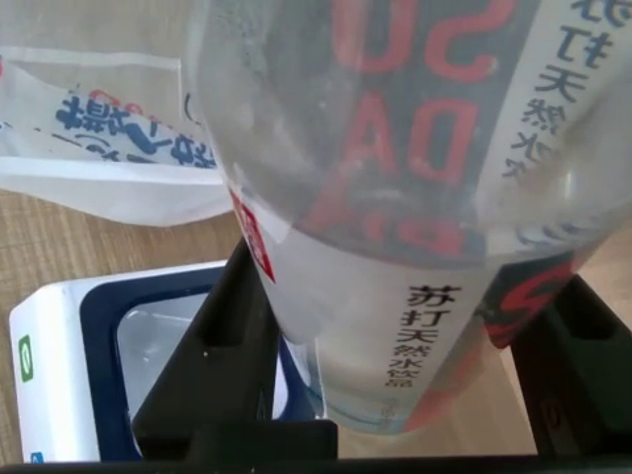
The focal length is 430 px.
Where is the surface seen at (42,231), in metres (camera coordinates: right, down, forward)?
(-0.140, -0.003, 0.231)

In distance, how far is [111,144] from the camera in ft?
0.869

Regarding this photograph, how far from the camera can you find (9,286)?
0.709 ft

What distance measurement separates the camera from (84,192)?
0.170 meters

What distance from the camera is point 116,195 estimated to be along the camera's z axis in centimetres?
17.6

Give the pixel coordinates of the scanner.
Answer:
(125, 382)

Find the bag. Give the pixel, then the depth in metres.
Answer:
[73, 119], 0.259 metres

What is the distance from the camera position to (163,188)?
0.606 ft

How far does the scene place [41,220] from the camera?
0.762 feet

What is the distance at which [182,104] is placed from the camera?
0.308m

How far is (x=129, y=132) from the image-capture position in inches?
10.77

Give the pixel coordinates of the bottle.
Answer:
(456, 198)
